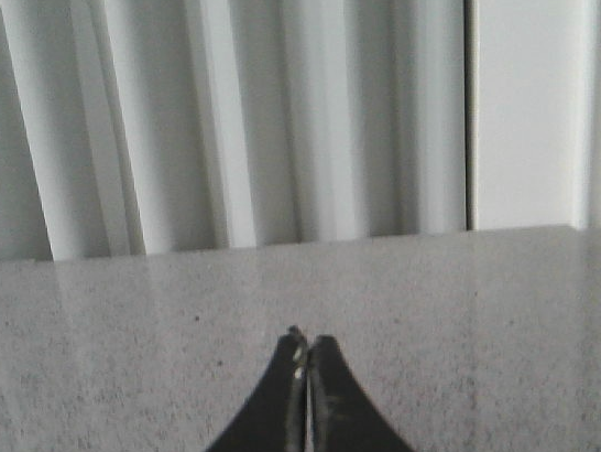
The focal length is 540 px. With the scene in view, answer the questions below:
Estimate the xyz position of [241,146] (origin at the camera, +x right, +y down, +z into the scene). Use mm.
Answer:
(-72, -98, 660)

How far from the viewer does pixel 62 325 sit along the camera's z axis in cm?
50.3

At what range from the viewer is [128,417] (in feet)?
1.155

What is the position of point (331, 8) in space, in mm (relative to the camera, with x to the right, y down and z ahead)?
(36, -247, 615)

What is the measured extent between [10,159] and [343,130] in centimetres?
43.2

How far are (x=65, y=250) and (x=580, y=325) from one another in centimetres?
61.0

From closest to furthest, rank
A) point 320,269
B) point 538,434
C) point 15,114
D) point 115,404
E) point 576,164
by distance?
point 538,434 → point 115,404 → point 320,269 → point 576,164 → point 15,114

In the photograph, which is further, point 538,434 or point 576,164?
point 576,164

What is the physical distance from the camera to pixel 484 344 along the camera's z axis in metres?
0.401

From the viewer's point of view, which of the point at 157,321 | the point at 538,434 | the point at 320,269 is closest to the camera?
the point at 538,434

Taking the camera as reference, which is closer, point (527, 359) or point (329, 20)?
point (527, 359)

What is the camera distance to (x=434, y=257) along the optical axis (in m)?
0.598

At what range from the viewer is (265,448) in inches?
2.88

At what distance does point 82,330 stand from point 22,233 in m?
0.306

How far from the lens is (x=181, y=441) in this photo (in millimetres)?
322

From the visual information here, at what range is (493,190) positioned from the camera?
26.15 inches

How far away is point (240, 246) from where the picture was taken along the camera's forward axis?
2.312ft

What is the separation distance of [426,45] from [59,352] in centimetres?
49.7

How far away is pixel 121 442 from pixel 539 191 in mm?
548

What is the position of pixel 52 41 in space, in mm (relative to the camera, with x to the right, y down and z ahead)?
(-295, -219, 650)

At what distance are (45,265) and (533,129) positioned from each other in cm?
62.5

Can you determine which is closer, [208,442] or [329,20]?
[208,442]

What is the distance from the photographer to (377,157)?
0.670 meters
